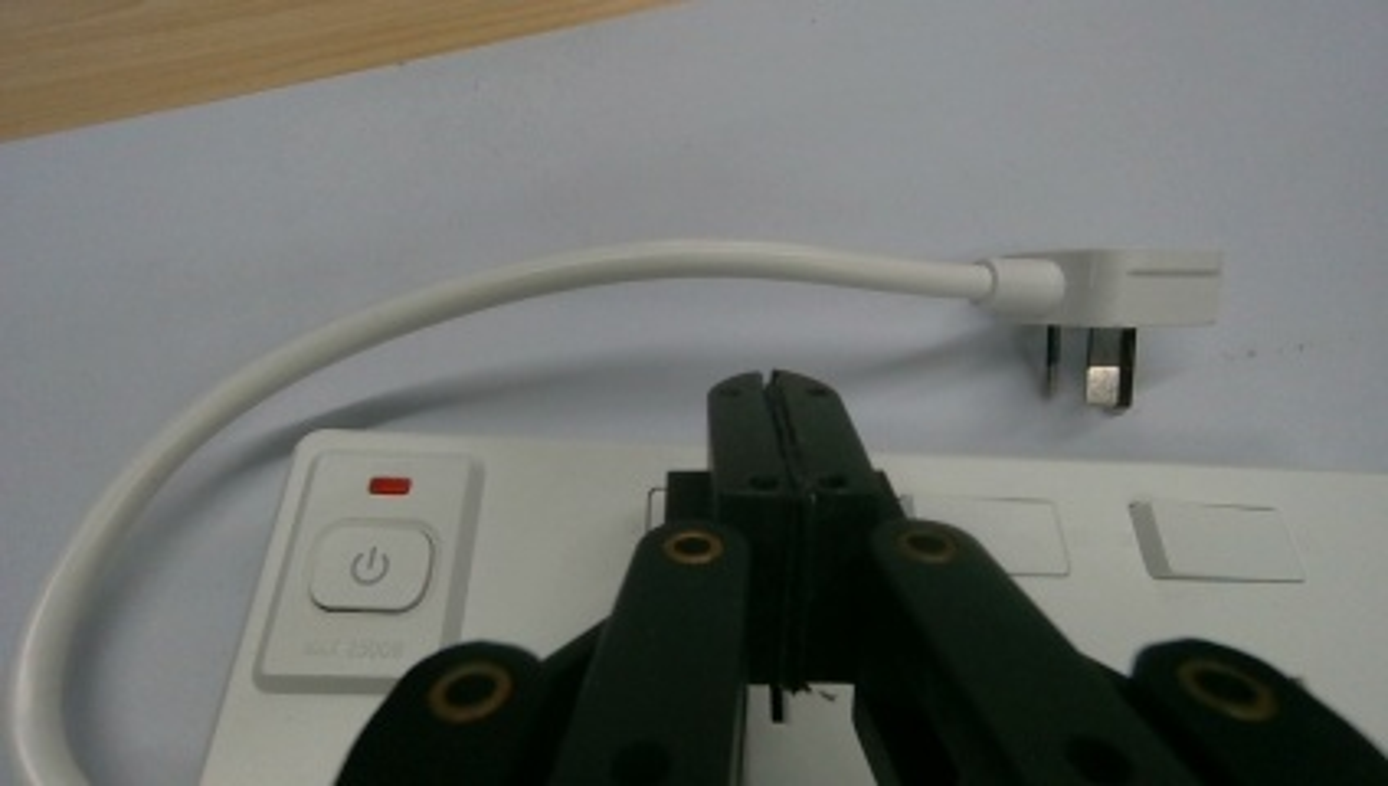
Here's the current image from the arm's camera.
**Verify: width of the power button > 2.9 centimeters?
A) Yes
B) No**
B

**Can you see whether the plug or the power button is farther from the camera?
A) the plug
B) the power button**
A

